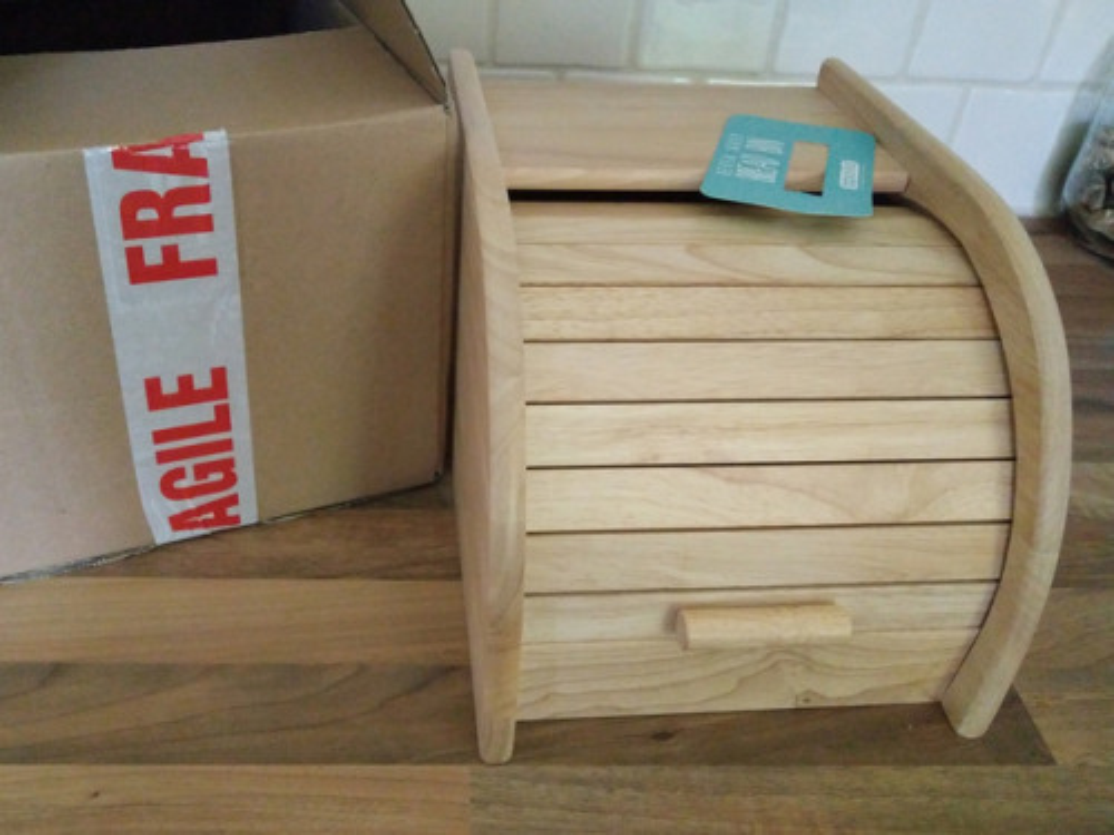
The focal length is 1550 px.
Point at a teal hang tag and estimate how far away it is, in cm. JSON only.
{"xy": [769, 168], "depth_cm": 69.3}
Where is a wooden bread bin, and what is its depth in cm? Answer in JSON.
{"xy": [740, 415], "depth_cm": 62.2}
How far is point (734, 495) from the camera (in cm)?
61.7
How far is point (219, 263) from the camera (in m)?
0.66
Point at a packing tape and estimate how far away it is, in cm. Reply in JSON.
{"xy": [179, 328], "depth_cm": 66.5}
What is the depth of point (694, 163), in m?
0.70
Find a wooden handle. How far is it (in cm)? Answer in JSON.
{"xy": [763, 626], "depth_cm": 62.0}
